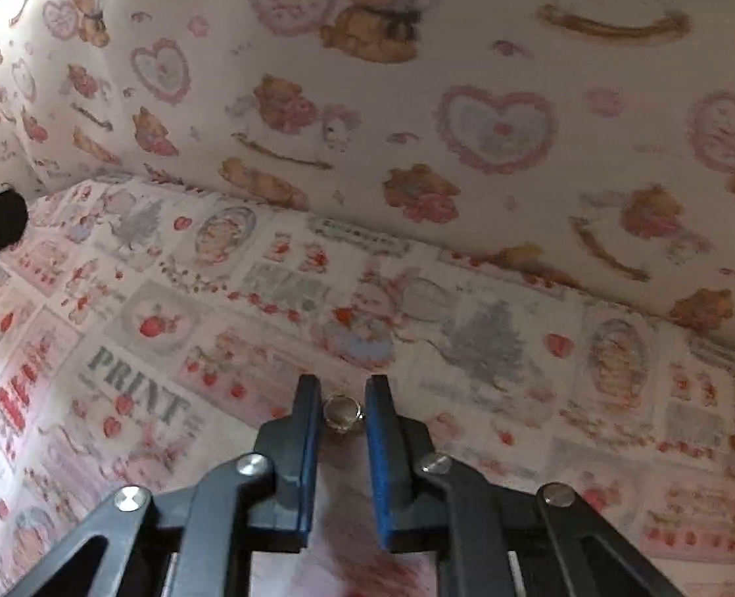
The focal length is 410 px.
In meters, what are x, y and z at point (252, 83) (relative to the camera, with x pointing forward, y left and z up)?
(0.122, 0.040, 0.075)

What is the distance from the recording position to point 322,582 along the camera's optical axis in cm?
9.7

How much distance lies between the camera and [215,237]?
170 mm

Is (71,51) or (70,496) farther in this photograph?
(71,51)

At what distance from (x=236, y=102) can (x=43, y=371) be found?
144 millimetres

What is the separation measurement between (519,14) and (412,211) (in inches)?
3.40

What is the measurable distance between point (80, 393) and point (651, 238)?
0.220m

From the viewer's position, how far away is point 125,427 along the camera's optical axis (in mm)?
121

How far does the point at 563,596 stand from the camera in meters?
0.045

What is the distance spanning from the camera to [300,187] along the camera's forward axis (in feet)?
0.534

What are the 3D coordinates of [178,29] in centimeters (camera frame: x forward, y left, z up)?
(10.9, 6.7, 9.7)

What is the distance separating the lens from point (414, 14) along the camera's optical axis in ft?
0.283

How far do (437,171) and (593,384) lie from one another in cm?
9.4

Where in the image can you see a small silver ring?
[341,411]

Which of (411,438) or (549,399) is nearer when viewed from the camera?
(411,438)

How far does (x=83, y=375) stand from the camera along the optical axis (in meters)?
0.132

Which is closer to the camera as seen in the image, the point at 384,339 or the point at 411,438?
the point at 411,438

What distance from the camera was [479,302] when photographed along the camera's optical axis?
0.486ft
